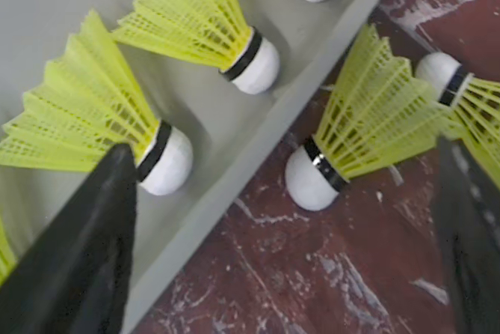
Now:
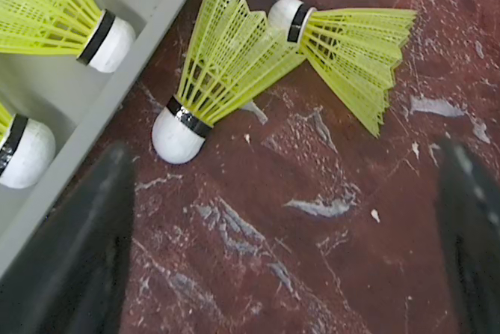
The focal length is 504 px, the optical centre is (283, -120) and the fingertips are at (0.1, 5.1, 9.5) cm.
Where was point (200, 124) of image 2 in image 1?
[337, 176]
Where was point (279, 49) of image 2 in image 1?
[423, 107]
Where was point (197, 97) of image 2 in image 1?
[332, 140]
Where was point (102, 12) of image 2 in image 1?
[251, 30]
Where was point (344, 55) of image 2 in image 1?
out of view
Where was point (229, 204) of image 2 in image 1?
[354, 264]
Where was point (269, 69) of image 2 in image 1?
[411, 128]
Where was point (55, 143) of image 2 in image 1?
[193, 158]
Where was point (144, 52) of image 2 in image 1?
[305, 97]
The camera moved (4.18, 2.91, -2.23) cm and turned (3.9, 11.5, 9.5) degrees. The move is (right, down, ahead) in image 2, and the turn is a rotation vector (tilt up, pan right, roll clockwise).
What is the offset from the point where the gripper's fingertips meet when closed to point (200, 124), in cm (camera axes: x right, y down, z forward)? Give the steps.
In image 1: (337, 176)
Lens distortion: small
Corrected for the turn = (337, 176) rotated by (-3.9, -11.5, -9.5) degrees = (289, 215)
Parallax in y = 215 - 124 = 91 px
Pixels from centre = 215 - (-120) = 335 px
Depth = (focal length * move down - pixels from centre * move ahead) / parallax = (504 * 2.91 - 335 * (-2.23)) / 91 = (1466.64 - (-747.05)) / 91 = 2213.69 / 91 = 24.3 cm
Right of the camera ~ -4.0 cm
Down from the camera ~ 11.0 cm
From the fingertips = (right, down, depth) - fingertips = (-4.0, 11.0, 24.3) - (0.1, 5.1, 9.5) = (-4.1, 5.9, 14.8) cm
Between the fingers? no
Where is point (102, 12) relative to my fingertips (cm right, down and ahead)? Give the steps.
In image 1: (251, 30)
Lens distortion: small
Corrected for the turn = (251, 30) rotated by (-3.9, -11.5, -9.5) degrees = (175, 85)
Parallax in x = 175 - 102 = 73 px
Pixels from centre = 175 - 283 = -108 px
Depth = (focal length * move right - pixels from centre * move ahead) / parallax = (504 * 4.18 - (-108) * (-2.23)) / 73 = (2106.72 - 240.84) / 73 = 1865.88 / 73 = 25.6 cm
Right of the camera ~ -9.2 cm
Down from the camera ~ 6.2 cm
From the fingertips = (right, down, depth) - fingertips = (-9.2, 6.2, 25.6) - (0.1, 5.1, 9.5) = (-9.3, 1.1, 16.1) cm
Between the fingers? no
